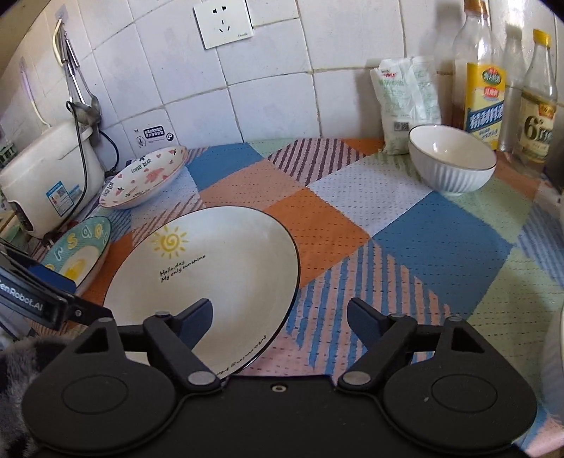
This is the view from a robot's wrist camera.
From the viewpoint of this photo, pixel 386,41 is 27.9 cm away.
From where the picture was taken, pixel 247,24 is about 30.4 cm away.
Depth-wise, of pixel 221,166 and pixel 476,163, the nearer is pixel 476,163.
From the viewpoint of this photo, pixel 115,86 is 42.7 cm away.
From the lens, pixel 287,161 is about 40.1 cm away.
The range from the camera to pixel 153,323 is 8.4 cm.
